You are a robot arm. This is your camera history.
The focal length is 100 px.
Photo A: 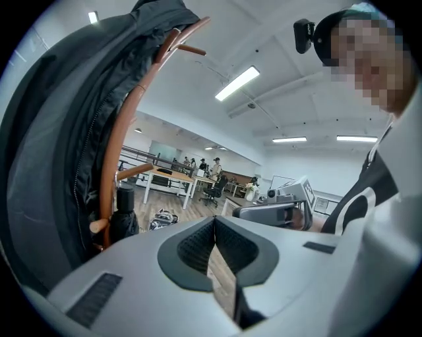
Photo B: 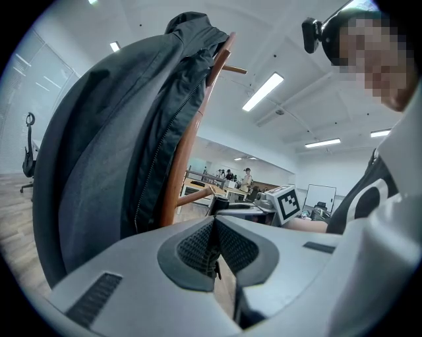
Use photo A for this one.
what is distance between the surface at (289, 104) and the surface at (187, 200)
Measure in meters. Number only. 3.87
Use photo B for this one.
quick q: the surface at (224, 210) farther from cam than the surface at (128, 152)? Yes
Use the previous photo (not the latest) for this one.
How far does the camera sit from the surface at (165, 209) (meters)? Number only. 1.96
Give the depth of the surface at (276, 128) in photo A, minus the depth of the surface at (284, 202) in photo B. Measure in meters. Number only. 3.32
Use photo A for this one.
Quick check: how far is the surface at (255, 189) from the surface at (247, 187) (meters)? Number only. 0.16
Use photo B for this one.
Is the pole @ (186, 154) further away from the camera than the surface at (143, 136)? Yes
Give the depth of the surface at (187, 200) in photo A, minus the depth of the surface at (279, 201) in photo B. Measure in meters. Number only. 2.13
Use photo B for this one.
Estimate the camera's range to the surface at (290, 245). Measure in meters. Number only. 0.04
